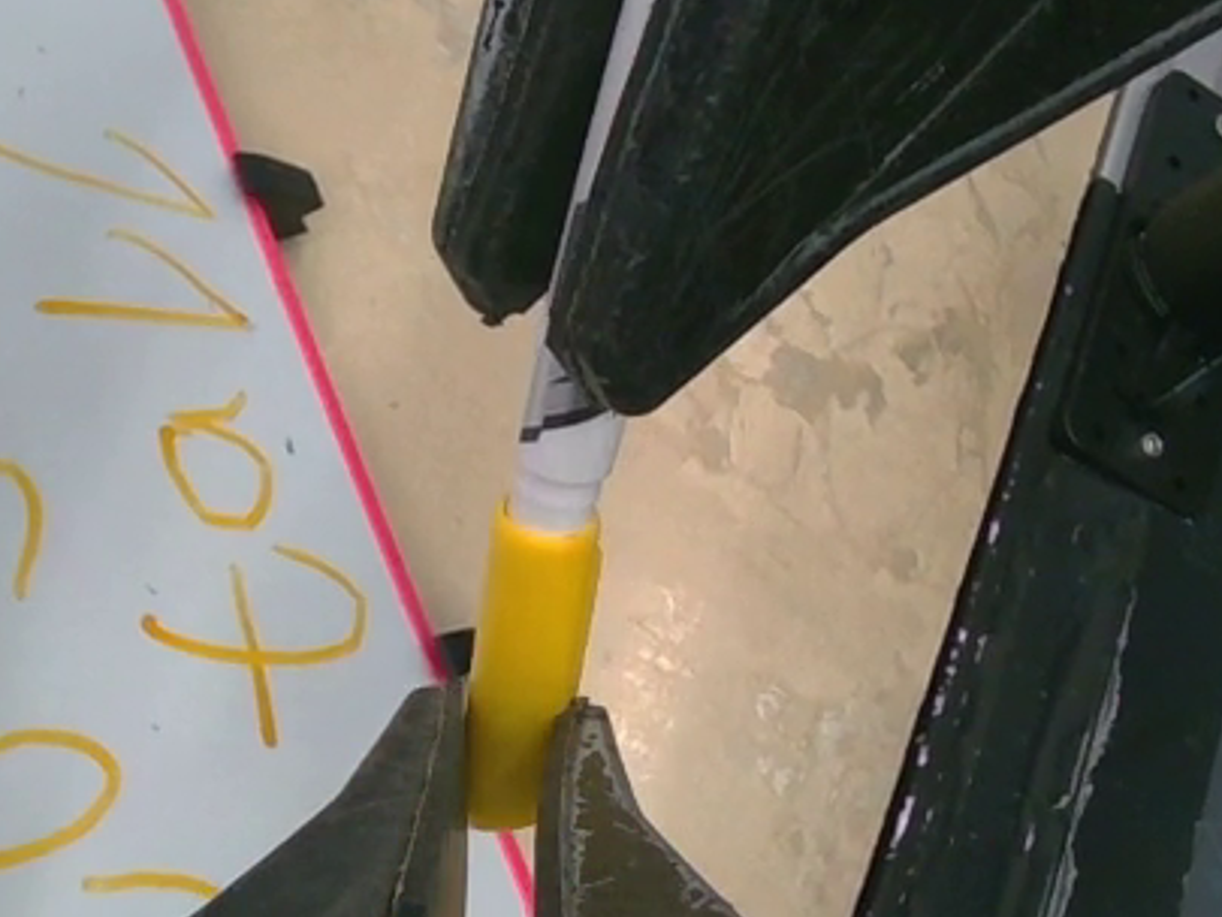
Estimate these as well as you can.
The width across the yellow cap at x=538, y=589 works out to 1.1 cm.
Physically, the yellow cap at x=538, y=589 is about 3.1 cm in length.
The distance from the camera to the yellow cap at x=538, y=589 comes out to 13.2 cm.
